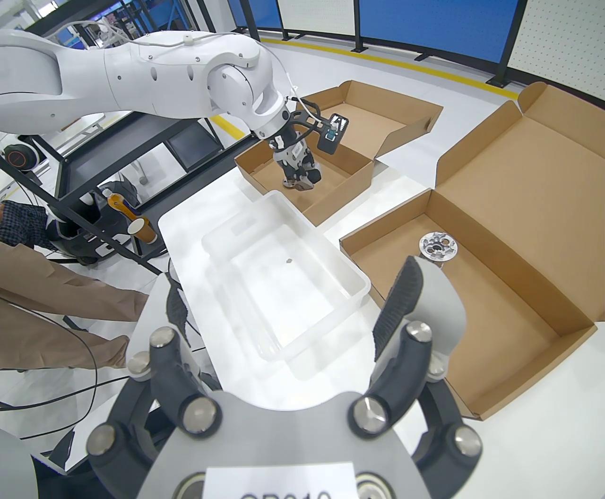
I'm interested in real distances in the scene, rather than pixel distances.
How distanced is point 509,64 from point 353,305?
6.897ft

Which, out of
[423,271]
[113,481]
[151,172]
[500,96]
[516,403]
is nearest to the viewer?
[113,481]

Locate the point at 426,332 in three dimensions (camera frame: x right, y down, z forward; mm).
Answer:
(42, 27, 72)

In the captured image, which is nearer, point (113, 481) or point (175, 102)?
point (113, 481)

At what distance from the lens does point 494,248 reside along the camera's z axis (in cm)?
36.3

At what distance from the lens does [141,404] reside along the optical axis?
0.237 ft

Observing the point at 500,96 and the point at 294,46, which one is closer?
the point at 500,96

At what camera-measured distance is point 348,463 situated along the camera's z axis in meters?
0.049

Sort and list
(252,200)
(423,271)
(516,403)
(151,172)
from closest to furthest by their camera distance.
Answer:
(423,271), (516,403), (252,200), (151,172)

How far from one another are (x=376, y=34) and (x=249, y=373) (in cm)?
275.0

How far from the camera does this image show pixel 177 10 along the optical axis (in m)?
2.762

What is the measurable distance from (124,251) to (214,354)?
70.0 centimetres

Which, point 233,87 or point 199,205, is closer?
point 233,87

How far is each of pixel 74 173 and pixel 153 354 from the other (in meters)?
0.950

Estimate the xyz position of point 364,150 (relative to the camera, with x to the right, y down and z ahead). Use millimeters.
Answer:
(163, -234, 531)

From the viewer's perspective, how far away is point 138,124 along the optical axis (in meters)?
0.747

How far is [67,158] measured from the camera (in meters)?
0.759

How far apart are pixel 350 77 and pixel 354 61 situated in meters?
0.328

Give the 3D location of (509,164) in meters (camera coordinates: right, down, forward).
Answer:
(0.366, -0.147, 0.363)

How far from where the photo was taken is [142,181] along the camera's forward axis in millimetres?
1861

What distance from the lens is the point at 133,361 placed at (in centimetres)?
7.6

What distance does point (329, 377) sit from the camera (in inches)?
14.55

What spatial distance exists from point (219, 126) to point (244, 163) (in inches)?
71.95
